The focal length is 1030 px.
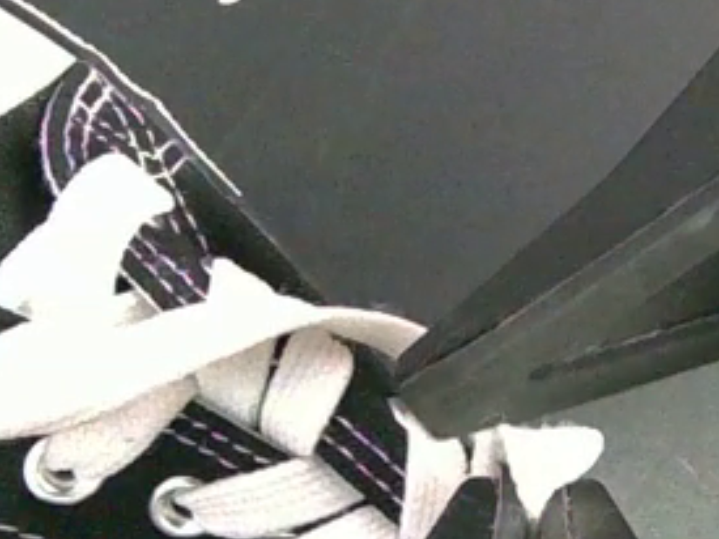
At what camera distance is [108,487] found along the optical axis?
142 millimetres

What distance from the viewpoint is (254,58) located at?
8.41 inches

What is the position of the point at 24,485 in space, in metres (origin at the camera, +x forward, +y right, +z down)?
(0.139, -0.041, 0.027)

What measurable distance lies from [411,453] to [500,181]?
0.343 ft

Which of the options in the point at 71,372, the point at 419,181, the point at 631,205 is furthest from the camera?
the point at 419,181

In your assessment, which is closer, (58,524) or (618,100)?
(58,524)

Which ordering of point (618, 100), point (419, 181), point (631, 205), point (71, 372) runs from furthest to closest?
point (618, 100)
point (419, 181)
point (71, 372)
point (631, 205)

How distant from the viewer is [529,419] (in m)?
0.125

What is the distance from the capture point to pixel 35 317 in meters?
0.137

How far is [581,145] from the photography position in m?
0.240

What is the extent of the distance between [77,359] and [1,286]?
0.015 m

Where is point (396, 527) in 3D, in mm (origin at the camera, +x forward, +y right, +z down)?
(134, 5, 32)

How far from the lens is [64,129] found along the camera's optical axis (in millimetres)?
147

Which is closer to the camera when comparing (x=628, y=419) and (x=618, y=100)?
(x=628, y=419)

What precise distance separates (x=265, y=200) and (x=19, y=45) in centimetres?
6.3

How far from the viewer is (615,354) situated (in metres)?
0.119

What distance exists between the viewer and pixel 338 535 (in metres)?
0.135

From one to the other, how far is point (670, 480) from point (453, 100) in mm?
96

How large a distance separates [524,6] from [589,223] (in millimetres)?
158

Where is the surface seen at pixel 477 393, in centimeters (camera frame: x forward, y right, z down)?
(11.3, 1.3, 1.3)

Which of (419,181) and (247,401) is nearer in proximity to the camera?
(247,401)

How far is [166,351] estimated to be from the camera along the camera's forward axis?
13.4 cm

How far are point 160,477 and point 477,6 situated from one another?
0.475ft
